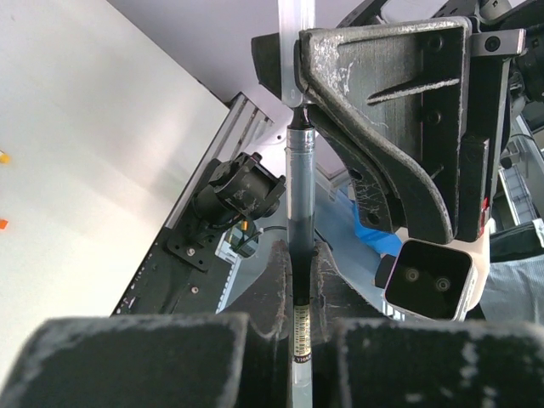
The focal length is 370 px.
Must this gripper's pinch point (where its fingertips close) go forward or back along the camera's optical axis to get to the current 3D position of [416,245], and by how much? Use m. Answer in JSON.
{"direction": "forward", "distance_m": 0.062}

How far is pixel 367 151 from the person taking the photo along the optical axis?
140 millimetres

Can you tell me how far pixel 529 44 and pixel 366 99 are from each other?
12.9cm

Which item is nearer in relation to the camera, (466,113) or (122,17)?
(466,113)

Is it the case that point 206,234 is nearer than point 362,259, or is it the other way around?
point 206,234

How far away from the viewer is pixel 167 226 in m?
0.54

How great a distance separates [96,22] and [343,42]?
0.63 meters

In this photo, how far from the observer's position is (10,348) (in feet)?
1.21

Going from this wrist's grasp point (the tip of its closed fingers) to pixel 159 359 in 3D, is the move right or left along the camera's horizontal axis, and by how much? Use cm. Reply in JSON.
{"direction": "left", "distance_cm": 2.3}

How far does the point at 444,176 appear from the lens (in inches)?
6.33

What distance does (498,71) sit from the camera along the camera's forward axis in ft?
0.47

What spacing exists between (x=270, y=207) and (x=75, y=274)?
23.9 centimetres

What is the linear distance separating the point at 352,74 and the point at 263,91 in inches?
26.91

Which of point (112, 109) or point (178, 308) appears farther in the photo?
point (112, 109)

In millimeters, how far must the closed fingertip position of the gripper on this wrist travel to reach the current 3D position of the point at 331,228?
658

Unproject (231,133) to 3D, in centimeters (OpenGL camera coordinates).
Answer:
(-7.5, 13.5, -71.4)

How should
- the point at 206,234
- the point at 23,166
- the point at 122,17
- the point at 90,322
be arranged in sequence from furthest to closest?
the point at 122,17, the point at 206,234, the point at 23,166, the point at 90,322

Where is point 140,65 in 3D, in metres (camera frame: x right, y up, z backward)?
(-0.218, 0.232, -0.636)

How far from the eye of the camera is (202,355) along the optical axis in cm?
3.3

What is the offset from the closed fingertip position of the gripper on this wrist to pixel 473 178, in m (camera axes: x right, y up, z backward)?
(0.078, 0.030, -0.008)

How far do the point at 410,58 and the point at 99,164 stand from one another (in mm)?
466

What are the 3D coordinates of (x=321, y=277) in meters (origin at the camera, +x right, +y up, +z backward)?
(0.014, -0.020, -0.100)

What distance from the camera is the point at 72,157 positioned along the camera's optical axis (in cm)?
49.0

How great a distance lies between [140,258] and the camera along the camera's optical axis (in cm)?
49.0

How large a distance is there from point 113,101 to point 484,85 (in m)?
0.54

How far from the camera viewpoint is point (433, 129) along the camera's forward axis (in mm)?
156

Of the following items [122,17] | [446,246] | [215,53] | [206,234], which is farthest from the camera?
[215,53]
